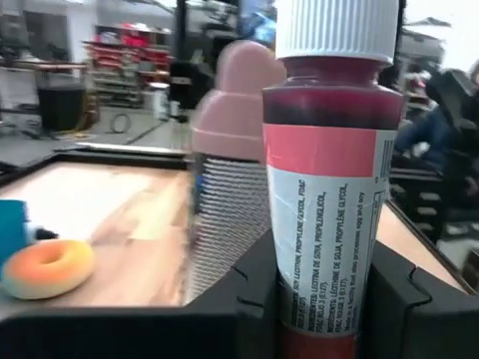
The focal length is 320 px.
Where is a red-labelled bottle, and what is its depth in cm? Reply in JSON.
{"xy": [332, 111], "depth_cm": 6.1}
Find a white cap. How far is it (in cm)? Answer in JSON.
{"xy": [325, 28], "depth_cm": 6.0}
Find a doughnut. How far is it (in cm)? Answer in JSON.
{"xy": [48, 268], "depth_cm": 32.7}
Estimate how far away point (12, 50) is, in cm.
342.4
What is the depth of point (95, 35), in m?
4.44
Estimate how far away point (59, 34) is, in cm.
420.6
